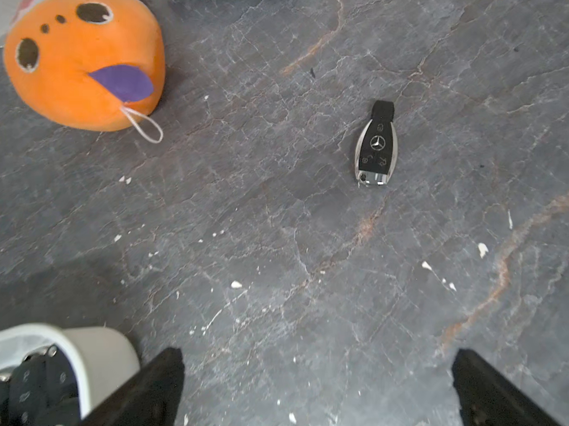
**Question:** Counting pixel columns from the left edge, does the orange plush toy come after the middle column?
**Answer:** no

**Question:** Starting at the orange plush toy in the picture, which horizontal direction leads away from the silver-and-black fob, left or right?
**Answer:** left

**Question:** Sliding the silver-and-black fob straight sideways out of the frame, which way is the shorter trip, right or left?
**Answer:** right

